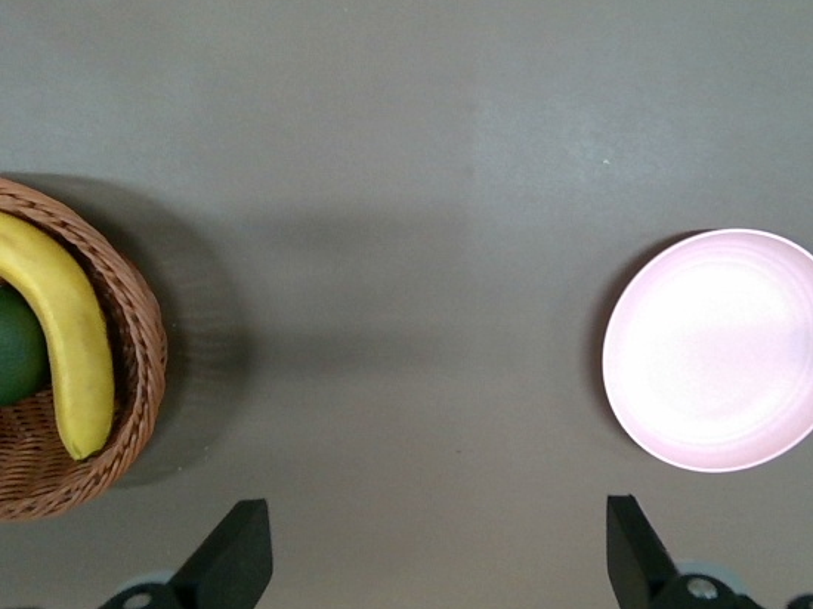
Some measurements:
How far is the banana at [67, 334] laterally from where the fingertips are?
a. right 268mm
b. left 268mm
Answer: b
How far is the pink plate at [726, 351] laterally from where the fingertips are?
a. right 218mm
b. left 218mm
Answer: a
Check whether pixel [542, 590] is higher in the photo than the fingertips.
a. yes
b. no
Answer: b
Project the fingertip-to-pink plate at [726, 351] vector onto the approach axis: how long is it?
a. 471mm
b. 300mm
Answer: b
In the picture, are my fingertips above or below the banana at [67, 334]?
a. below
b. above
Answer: a
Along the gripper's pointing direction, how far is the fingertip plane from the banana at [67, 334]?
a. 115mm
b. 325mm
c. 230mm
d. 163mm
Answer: c
